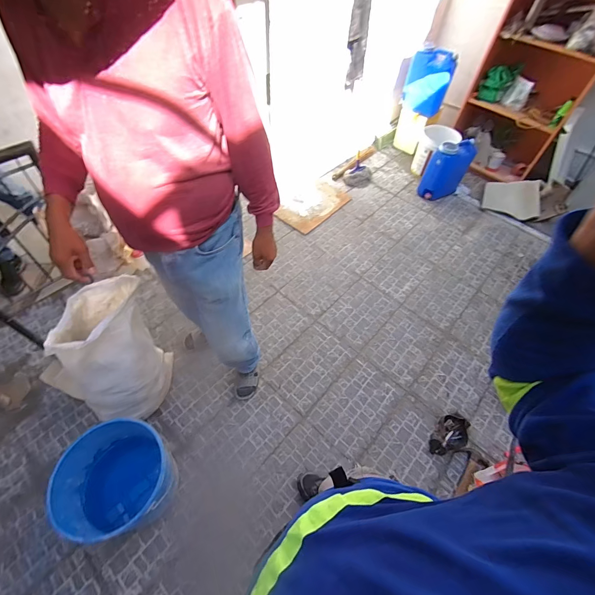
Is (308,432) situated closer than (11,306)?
Yes

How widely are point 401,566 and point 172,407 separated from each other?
148.6 cm

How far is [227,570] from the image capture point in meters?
1.184

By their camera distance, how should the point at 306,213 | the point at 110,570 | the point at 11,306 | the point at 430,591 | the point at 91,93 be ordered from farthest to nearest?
the point at 306,213, the point at 11,306, the point at 110,570, the point at 91,93, the point at 430,591

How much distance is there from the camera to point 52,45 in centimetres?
52.8

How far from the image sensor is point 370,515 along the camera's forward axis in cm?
29.5

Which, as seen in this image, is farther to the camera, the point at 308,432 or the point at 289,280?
the point at 289,280

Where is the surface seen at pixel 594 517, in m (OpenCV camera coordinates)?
(0.174, 0.129, 0.184)

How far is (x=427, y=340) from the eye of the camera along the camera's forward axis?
181.4 cm

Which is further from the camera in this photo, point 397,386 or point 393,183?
point 393,183

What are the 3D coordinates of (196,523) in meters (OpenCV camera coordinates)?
(-0.409, 0.918, 1.275)

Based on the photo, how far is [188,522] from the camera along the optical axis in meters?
1.274

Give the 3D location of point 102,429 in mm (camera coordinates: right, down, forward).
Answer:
(-734, 498, 1181)

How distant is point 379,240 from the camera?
2.291 metres

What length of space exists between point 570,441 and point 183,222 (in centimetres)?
77.2

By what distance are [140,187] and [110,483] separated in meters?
1.147

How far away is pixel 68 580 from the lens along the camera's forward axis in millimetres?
1135

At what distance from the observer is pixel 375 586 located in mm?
220

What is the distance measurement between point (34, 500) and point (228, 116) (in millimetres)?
1653

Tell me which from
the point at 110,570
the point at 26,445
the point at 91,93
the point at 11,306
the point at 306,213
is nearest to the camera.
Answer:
the point at 91,93

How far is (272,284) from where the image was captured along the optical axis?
6.583 ft

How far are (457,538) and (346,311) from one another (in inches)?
66.96

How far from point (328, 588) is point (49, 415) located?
1721mm
